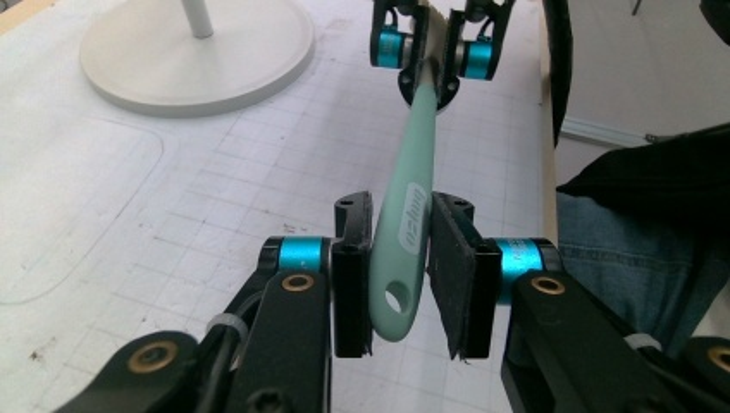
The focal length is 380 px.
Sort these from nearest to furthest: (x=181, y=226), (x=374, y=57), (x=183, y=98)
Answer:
(x=374, y=57)
(x=181, y=226)
(x=183, y=98)

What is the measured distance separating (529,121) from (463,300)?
0.278m

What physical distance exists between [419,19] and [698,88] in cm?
158.7

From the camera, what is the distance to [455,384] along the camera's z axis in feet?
0.635

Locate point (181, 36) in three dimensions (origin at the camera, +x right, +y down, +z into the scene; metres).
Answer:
(-0.170, -0.156, 0.343)

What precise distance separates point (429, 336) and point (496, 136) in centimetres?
17.4

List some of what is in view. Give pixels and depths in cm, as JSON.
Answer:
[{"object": "handle", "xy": [405, 233], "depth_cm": 9.2}]

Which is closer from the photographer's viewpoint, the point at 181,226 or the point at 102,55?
the point at 181,226

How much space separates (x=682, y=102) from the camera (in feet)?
3.965

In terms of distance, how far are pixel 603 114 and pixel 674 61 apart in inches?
19.06

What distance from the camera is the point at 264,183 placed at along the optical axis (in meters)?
0.264

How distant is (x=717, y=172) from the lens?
0.991ft

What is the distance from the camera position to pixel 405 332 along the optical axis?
8.3 cm

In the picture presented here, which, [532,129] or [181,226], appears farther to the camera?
[532,129]

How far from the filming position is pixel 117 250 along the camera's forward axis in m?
0.230

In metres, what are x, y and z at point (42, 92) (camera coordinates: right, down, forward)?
(-0.271, -0.095, 0.310)

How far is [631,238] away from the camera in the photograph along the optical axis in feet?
1.095

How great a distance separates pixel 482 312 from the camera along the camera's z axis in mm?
78
